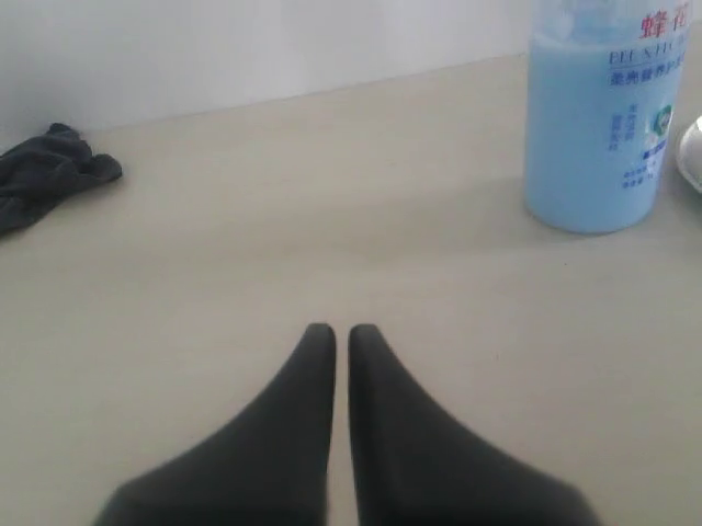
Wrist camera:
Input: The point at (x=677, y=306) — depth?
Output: 31.3 cm
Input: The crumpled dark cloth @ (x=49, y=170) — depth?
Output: 56.4 cm
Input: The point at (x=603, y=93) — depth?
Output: 31.5 cm
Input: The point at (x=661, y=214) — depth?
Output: 37.8 cm
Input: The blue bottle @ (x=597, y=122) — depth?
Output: 32.7 cm
